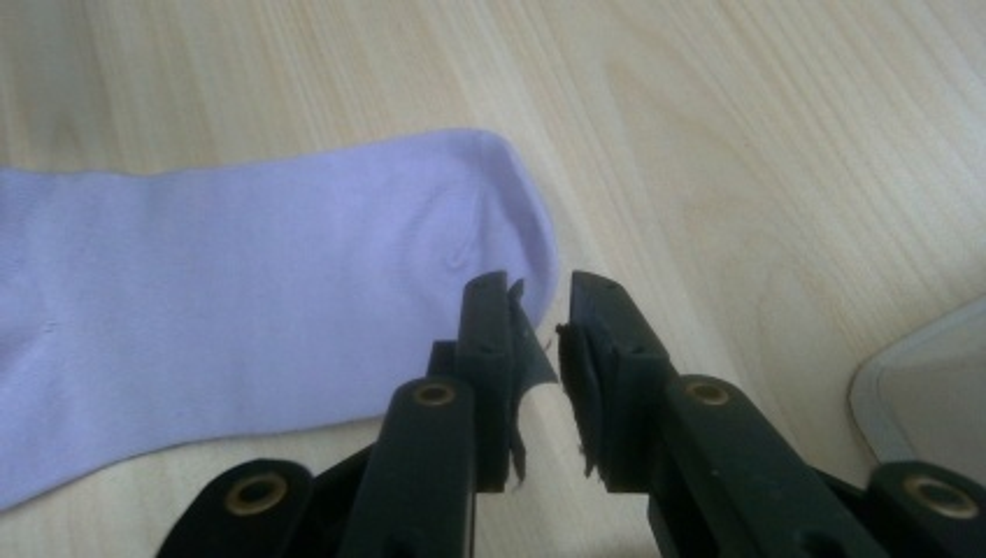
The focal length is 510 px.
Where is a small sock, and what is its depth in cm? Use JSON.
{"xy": [231, 296], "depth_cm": 14.9}
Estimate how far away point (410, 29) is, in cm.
17.6
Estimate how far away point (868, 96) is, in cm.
17.6
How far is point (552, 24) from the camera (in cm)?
17.9
